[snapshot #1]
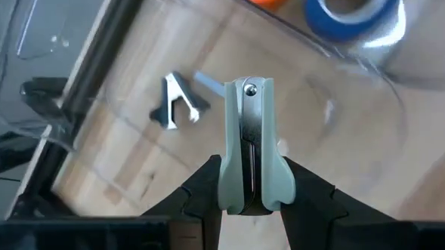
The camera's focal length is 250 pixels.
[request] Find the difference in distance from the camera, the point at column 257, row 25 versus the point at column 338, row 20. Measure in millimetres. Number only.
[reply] 67
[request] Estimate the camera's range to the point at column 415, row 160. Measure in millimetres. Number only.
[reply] 206
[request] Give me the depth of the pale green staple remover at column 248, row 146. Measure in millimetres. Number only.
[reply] 97
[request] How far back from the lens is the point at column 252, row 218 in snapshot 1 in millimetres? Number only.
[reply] 254
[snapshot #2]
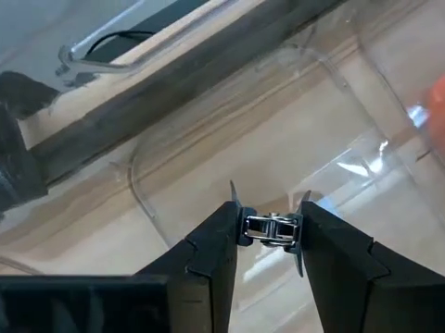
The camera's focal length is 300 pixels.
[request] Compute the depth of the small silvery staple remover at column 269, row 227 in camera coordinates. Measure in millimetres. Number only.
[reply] 95
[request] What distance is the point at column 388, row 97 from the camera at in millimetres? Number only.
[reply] 181
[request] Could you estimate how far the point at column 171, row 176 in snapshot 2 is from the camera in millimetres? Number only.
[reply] 187
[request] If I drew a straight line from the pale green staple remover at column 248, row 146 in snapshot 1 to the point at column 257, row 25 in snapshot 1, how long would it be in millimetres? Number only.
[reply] 173
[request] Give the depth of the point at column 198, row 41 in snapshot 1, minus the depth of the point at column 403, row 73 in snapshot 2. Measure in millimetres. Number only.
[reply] 70
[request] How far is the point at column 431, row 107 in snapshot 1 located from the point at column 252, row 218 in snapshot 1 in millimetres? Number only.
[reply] 190
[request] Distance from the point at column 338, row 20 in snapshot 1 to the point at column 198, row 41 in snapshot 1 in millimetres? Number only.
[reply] 135
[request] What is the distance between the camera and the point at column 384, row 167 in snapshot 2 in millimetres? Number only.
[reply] 180
